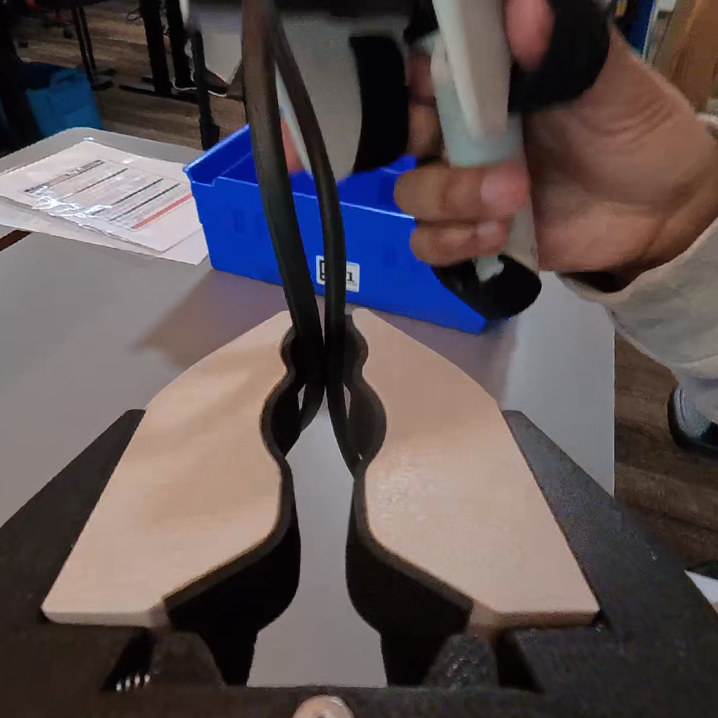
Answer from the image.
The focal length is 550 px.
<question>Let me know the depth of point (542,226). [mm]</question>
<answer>Its depth is about 223 millimetres.</answer>
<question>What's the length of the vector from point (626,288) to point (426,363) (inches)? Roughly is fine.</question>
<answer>Somewhere around 7 inches.</answer>
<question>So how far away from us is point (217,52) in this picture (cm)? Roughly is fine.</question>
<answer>About 307 centimetres.</answer>
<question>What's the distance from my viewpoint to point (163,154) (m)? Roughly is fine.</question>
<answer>0.73 metres or so.</answer>
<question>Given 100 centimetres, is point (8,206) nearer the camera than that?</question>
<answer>yes</answer>
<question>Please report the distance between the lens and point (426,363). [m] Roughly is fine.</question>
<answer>Estimated at 0.11 metres.</answer>
